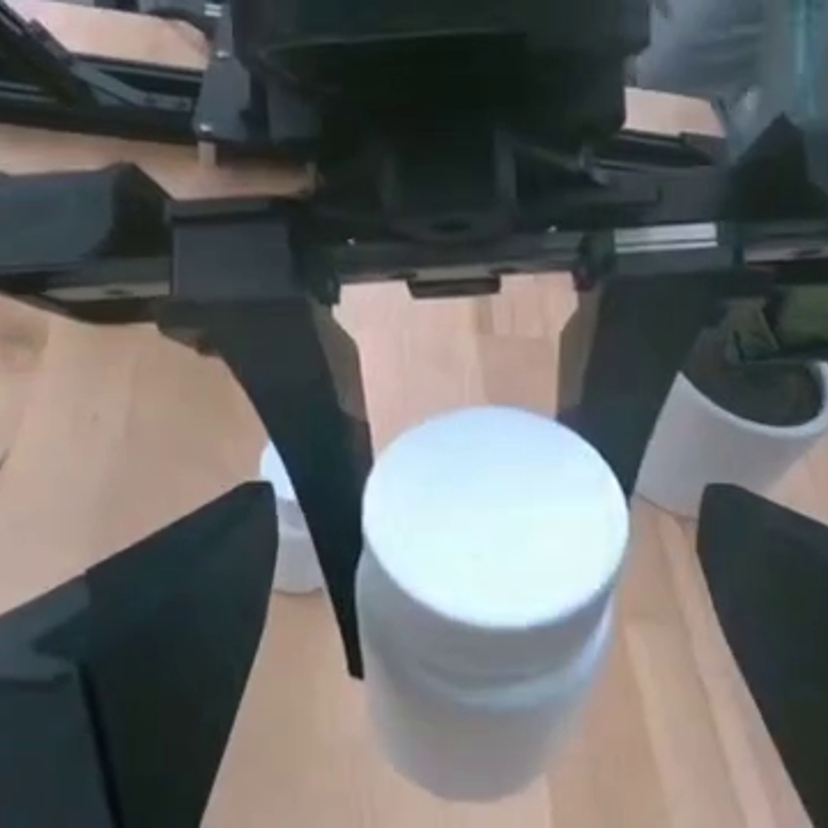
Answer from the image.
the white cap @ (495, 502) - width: 3.3 cm.
